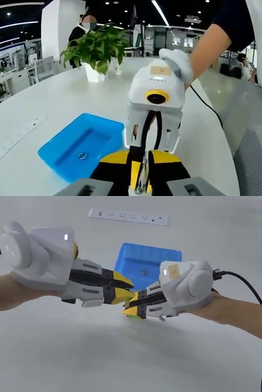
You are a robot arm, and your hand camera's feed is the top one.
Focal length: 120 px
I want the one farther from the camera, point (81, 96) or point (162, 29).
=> Point (162, 29).
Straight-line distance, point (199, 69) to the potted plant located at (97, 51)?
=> 49 cm.
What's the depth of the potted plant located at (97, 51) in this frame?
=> 56 cm.
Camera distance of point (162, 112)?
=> 17 cm.
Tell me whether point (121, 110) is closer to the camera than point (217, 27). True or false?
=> False.
